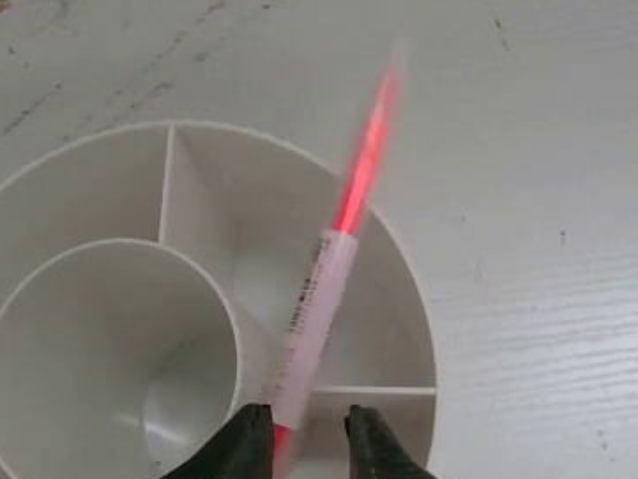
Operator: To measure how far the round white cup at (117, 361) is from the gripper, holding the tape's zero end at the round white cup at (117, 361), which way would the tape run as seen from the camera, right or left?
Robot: Right.
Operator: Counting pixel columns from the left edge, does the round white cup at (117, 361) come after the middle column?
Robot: No.
